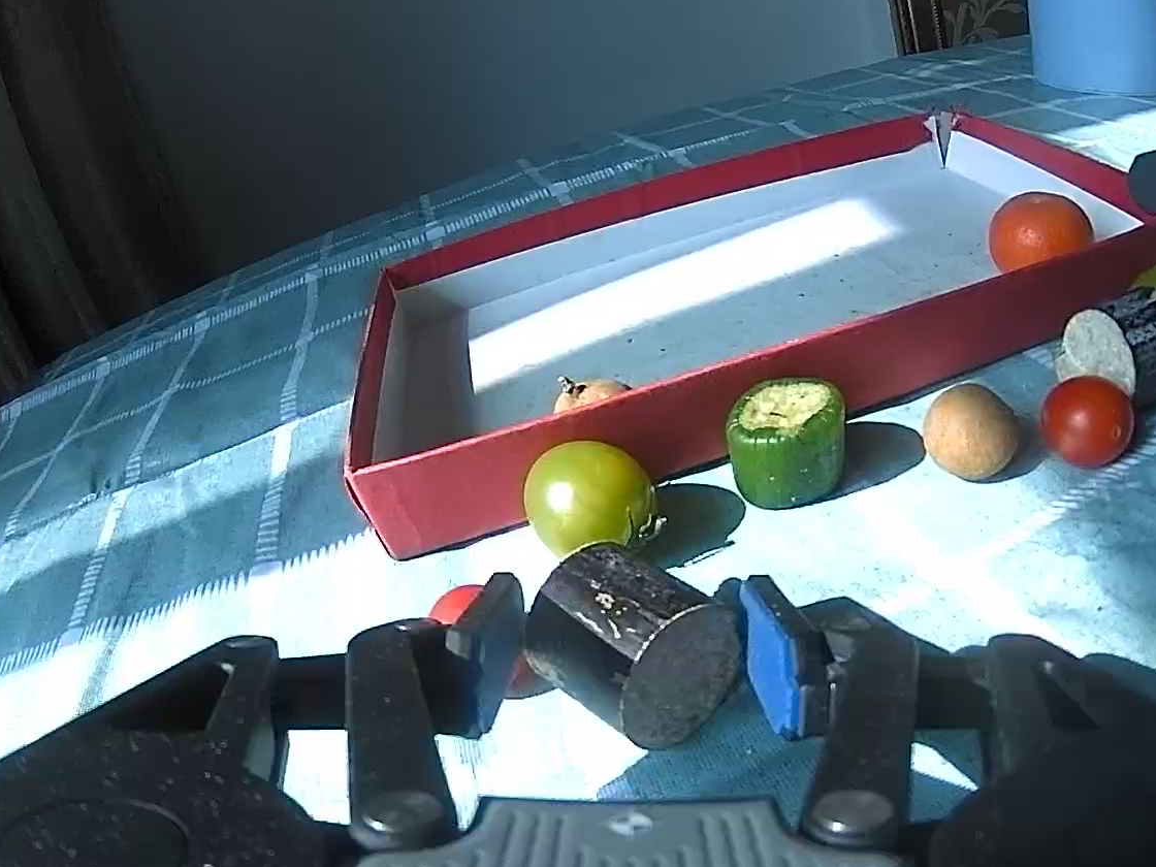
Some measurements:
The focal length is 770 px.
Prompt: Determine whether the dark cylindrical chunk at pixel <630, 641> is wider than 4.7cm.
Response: no

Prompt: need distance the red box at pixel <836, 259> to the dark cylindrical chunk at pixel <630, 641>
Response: ~24.1cm

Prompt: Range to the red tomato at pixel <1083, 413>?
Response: ~17.9cm

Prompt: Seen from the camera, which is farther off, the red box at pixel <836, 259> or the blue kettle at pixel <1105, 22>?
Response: the blue kettle

